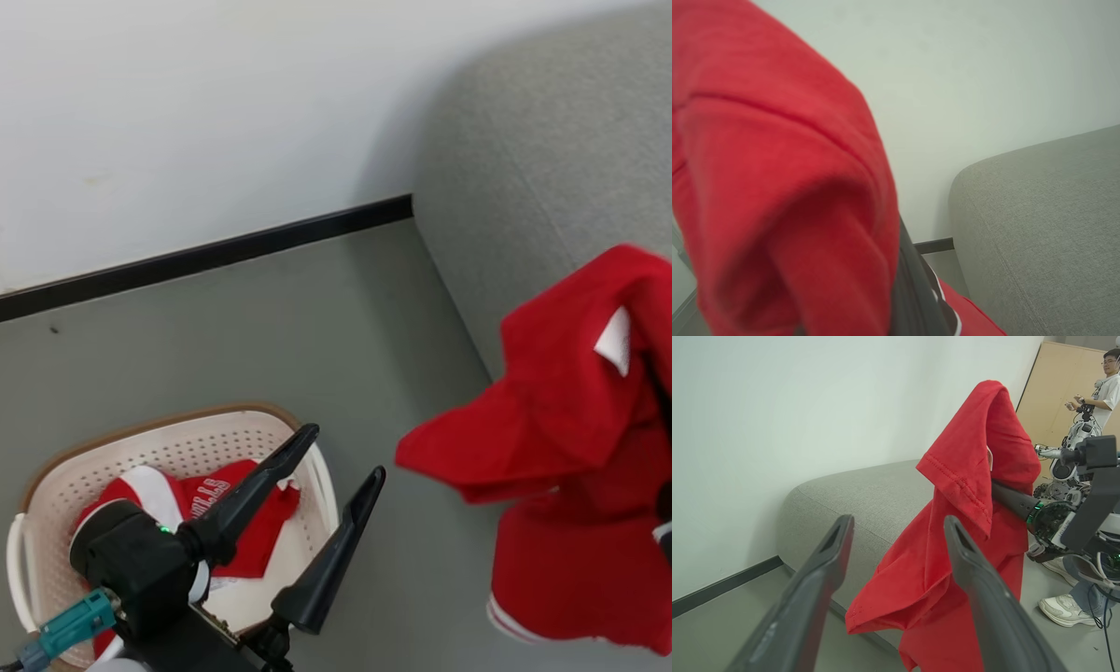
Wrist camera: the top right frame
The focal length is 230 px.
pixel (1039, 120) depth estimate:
22.5 inches
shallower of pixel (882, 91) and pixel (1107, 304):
pixel (1107, 304)
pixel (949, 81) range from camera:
21.9 inches
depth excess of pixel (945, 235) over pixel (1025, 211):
15.4 inches
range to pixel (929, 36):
20.6 inches
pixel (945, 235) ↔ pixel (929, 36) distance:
21.7 inches
